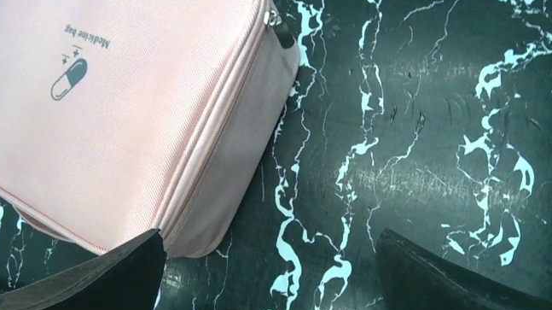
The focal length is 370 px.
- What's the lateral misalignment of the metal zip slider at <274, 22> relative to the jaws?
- 1.0 centimetres right.
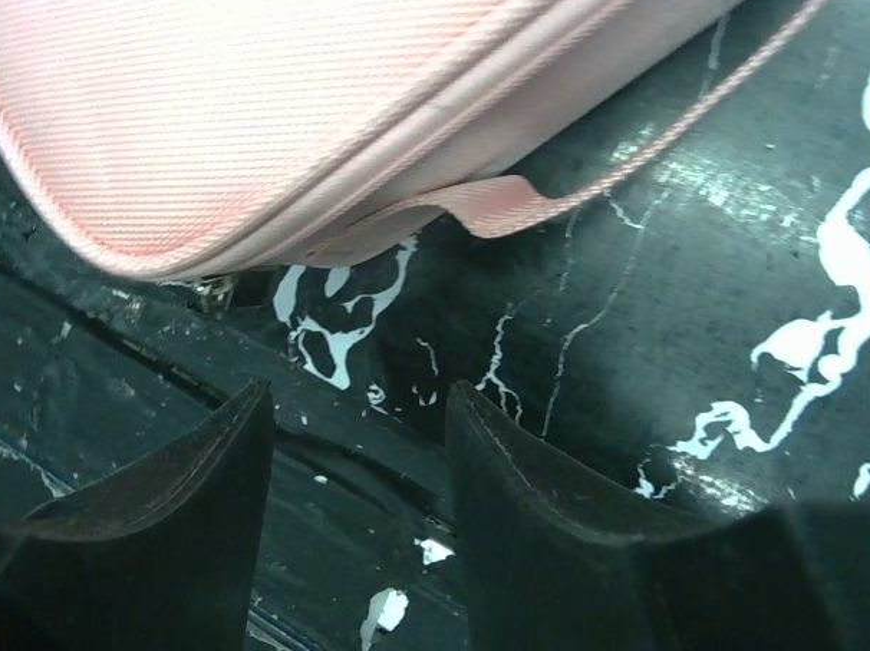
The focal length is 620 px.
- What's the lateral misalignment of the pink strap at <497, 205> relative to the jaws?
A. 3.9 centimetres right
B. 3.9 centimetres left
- A
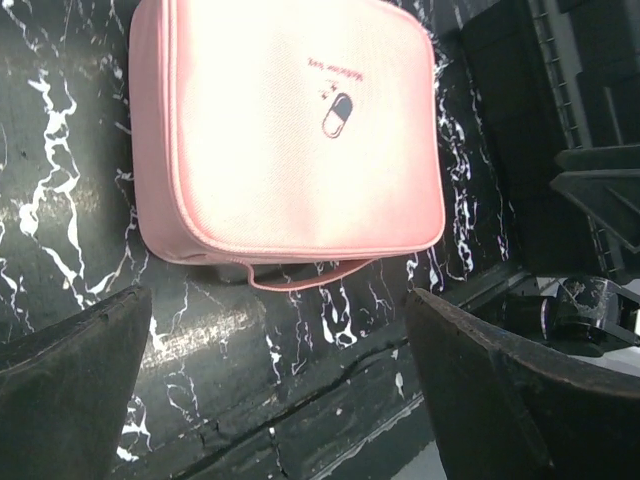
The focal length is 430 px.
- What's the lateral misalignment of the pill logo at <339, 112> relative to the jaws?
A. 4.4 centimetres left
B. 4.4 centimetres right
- B
